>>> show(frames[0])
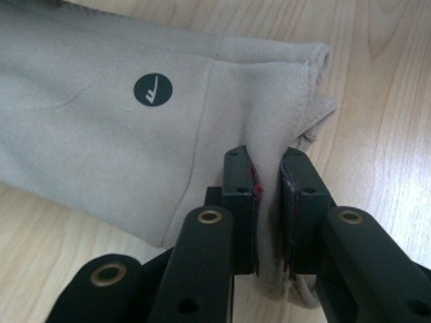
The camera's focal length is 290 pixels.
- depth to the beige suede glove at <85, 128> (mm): 165
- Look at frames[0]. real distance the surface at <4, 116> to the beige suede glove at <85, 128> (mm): 54
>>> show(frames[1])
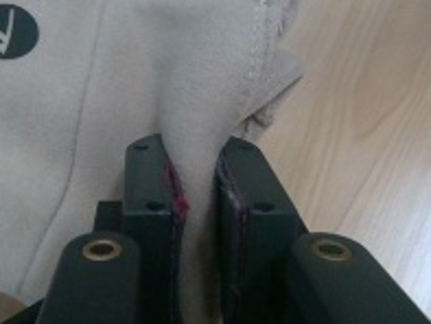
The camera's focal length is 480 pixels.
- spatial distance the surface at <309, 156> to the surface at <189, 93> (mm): 121
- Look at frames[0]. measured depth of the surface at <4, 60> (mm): 188
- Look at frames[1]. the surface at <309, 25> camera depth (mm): 247
